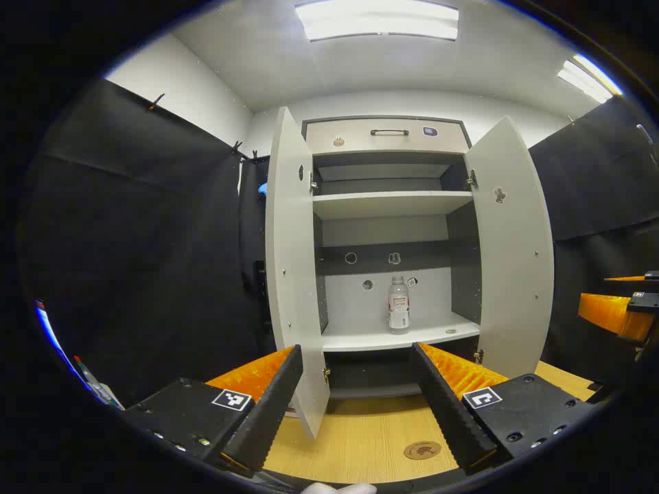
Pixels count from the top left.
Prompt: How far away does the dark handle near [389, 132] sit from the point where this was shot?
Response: about 544 mm

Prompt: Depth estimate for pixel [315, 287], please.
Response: about 521 mm

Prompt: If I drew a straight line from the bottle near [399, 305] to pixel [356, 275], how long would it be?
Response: about 245 mm

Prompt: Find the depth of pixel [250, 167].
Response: about 1190 mm

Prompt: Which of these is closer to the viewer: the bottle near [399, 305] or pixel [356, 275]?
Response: the bottle near [399, 305]

